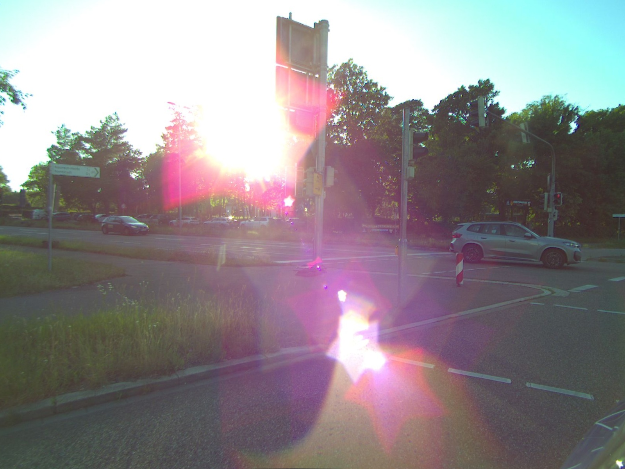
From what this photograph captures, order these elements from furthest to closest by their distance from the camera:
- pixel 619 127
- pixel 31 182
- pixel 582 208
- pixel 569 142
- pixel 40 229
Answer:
pixel 31 182 → pixel 619 127 → pixel 582 208 → pixel 569 142 → pixel 40 229

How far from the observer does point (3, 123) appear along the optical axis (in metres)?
15.1

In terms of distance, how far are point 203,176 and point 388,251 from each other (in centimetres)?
5068

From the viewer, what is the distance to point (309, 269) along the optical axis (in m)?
10.9

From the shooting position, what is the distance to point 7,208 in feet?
250

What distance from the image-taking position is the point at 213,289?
25.6 ft

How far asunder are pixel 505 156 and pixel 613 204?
13.0 metres

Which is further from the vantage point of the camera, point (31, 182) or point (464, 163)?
point (31, 182)

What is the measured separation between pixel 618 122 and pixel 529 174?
1858 centimetres

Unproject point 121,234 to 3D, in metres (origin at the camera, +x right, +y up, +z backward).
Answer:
(-14.61, 0.01, -29.08)

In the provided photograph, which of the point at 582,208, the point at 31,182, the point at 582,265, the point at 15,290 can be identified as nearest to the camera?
the point at 15,290

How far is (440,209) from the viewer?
126 feet

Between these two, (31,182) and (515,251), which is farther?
(31,182)

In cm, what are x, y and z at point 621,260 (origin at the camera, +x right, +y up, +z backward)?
(1332, -106, -1733)

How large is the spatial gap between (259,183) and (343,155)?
85.0ft

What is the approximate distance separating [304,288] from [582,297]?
229 inches

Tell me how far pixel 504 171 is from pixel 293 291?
4151 cm

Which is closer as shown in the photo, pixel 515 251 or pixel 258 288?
pixel 258 288

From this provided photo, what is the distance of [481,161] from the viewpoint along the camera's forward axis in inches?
1599

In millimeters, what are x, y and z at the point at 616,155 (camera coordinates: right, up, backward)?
(34902, 8721, -46038)

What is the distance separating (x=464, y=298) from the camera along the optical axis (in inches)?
318

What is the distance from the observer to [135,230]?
29.1m

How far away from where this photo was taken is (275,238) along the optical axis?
26.1m
